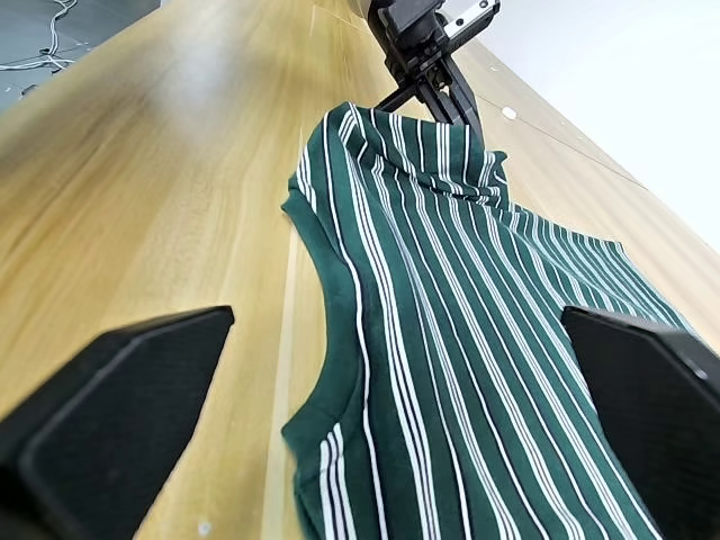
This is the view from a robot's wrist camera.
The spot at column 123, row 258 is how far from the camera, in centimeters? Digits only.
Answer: 14.8
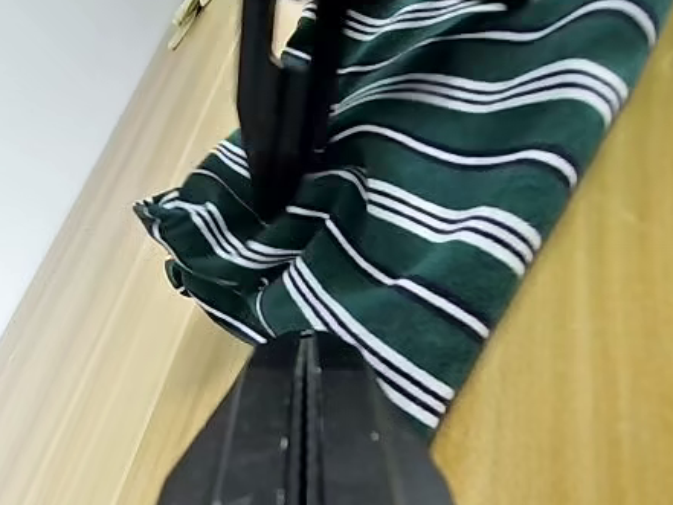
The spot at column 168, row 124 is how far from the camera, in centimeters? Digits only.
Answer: 50.6
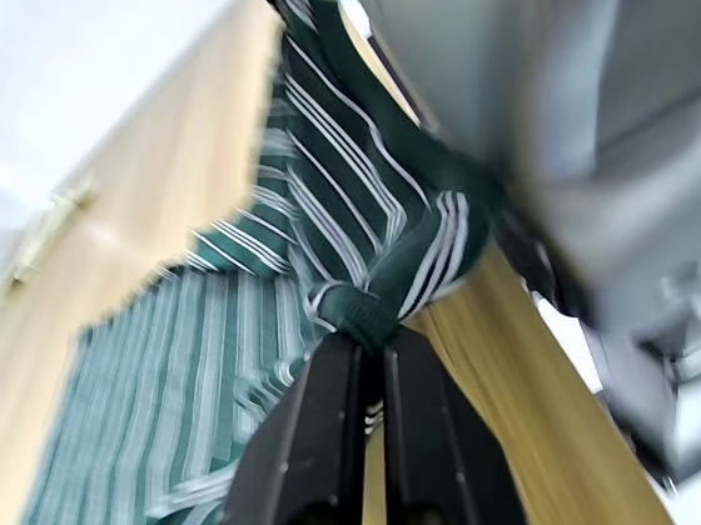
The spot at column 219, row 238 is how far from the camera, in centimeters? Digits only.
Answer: 28.4
